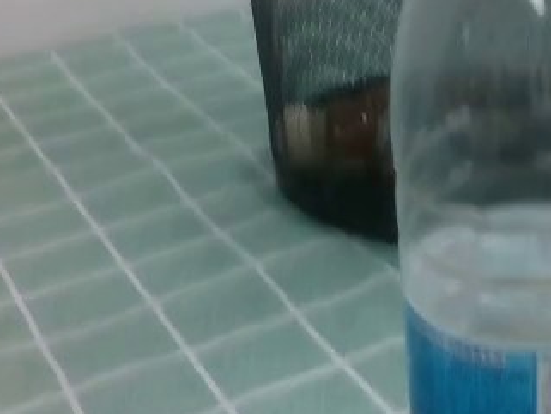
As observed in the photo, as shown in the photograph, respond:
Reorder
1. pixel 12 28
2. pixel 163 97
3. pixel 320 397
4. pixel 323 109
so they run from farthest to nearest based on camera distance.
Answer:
pixel 12 28 → pixel 163 97 → pixel 323 109 → pixel 320 397

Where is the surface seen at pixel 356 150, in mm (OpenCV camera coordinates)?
(35, -25, 450)

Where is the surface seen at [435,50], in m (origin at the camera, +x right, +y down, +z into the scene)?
(0.032, -0.031, 0.209)

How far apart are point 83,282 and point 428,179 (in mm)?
256

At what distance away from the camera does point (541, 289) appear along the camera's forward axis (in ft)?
0.70

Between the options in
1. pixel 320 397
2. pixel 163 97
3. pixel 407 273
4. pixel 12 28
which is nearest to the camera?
pixel 407 273

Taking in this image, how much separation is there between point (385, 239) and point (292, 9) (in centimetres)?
10.5

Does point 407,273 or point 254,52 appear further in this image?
point 254,52

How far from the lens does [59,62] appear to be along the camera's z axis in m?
0.69

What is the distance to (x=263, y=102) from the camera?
23.66 inches

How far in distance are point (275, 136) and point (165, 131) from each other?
112 mm

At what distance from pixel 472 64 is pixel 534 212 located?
0.108 ft

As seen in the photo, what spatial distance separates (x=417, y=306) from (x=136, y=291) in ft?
0.73

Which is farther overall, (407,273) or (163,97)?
(163,97)

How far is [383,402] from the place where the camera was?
35.3 cm

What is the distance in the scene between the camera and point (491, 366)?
0.733ft

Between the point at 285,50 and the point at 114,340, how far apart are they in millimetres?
143

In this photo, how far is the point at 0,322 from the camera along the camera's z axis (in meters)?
0.42

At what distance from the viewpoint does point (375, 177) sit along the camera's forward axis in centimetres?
44.9

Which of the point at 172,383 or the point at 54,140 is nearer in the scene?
the point at 172,383

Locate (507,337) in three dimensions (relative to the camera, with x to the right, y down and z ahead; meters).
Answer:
(0.050, 0.028, 0.219)

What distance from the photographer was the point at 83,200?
51.3cm

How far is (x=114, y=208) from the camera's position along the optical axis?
1.648 feet
